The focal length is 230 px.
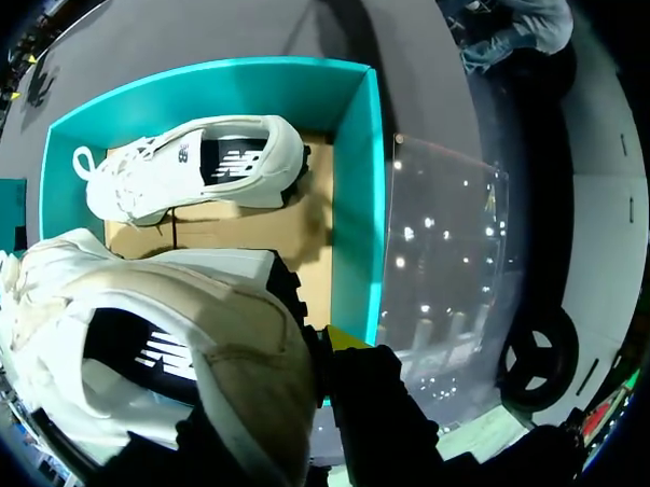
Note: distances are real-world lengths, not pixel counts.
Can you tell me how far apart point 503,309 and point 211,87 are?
2.096ft

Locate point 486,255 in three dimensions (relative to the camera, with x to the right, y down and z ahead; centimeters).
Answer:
(30.8, 2.3, 35.4)

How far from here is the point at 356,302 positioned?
0.654 ft

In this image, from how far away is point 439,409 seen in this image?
1.324 feet

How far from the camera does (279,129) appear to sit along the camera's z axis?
15.6 centimetres

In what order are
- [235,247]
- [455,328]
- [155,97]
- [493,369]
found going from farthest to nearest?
[493,369] → [455,328] → [235,247] → [155,97]

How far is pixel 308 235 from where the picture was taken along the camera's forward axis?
28.7 centimetres

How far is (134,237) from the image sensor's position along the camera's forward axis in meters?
0.243

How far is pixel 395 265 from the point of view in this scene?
319mm

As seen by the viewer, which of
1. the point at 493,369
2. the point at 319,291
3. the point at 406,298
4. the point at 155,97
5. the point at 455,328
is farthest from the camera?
the point at 493,369

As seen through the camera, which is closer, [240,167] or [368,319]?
[368,319]

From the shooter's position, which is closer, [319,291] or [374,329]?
[374,329]

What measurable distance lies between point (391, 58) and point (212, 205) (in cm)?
36.5

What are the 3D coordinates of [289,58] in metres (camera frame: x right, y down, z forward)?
(-0.025, -0.141, 0.130)

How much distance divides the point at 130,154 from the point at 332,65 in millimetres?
220

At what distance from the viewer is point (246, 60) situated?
0.125 metres

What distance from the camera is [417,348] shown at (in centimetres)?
35.1

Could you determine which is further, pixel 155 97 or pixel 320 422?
pixel 320 422

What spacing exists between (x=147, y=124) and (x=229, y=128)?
0.121 metres

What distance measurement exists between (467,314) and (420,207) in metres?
0.236

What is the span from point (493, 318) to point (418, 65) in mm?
530

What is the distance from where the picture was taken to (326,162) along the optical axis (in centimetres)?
27.8

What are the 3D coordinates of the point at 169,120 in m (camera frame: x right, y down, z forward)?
(-0.177, -0.143, 0.189)
